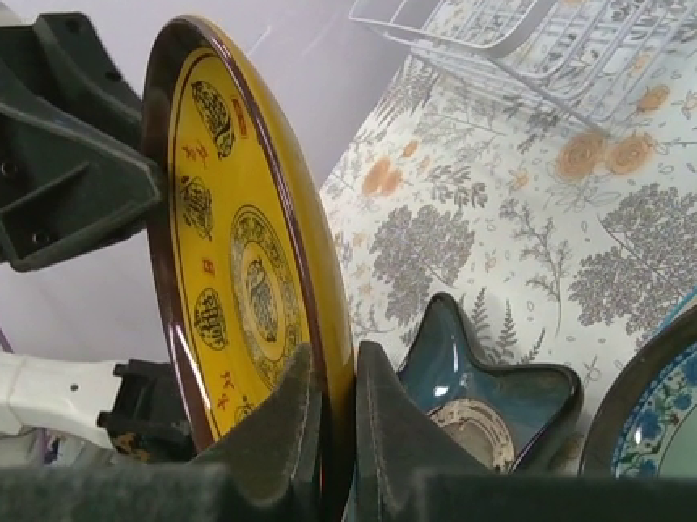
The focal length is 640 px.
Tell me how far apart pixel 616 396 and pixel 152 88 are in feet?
0.687

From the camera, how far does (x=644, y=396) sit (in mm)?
251

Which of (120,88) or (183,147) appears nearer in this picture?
(183,147)

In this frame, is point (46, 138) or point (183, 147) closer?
point (183, 147)

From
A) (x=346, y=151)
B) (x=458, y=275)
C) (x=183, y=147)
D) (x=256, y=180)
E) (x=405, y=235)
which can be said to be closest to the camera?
(x=256, y=180)

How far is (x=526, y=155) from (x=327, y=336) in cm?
40.0

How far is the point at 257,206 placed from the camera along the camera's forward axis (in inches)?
6.69

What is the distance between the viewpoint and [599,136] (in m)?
0.419

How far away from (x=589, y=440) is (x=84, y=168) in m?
0.223

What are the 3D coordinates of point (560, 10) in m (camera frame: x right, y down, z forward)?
(0.174, -0.206, 0.522)

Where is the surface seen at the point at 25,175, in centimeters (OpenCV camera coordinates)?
(-12.7, -3.4, 24.8)

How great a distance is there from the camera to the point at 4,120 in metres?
0.245

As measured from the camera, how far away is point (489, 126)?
0.534m

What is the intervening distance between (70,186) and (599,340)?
10.80 inches

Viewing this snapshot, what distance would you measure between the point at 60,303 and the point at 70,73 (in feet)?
2.131

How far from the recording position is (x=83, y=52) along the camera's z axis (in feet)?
0.888

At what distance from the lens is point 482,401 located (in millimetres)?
383

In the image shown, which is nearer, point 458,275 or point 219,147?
point 219,147

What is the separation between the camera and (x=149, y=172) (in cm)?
21.1

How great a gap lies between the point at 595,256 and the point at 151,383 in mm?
374

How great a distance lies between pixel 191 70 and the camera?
17.2 centimetres

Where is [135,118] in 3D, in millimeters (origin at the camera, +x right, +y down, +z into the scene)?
(-83, -55, 246)

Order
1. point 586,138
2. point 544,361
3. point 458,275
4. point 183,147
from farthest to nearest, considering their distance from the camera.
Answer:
point 458,275, point 586,138, point 544,361, point 183,147
